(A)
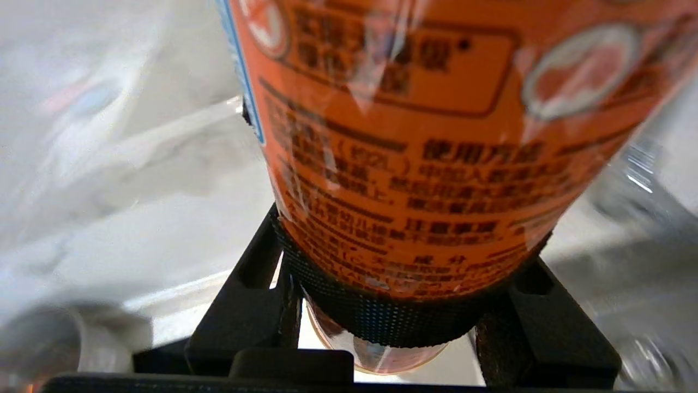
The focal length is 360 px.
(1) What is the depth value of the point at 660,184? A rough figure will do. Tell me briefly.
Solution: That's 46 cm.
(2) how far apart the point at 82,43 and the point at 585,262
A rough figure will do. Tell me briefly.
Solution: 63 cm or so.
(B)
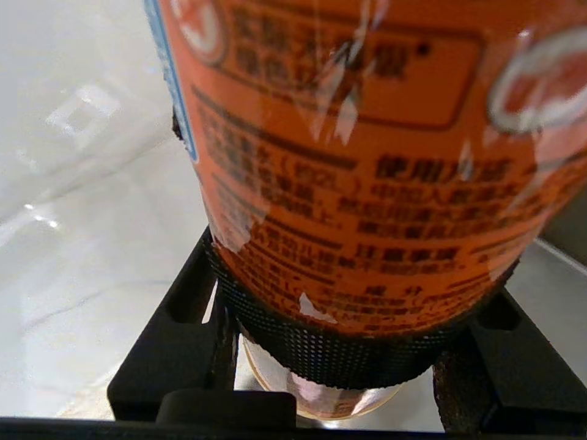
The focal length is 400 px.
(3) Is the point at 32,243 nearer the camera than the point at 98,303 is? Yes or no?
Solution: yes
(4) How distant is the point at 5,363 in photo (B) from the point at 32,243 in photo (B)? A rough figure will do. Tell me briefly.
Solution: The distance is about 15 cm.
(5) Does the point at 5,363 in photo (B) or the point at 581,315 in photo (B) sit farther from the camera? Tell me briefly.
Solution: The point at 581,315 in photo (B).
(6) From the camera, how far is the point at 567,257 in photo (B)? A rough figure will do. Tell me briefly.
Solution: 63 cm from the camera.
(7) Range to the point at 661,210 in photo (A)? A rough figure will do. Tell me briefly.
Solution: I'd estimate 46 cm.
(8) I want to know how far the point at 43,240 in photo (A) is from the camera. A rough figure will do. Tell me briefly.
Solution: About 44 cm from the camera.
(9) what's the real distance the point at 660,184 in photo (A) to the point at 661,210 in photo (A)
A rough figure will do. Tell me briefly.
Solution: Somewhere around 4 cm.
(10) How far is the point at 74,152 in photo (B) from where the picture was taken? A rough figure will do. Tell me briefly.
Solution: Roughly 35 cm.
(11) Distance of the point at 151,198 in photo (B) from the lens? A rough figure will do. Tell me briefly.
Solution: 40 cm from the camera.
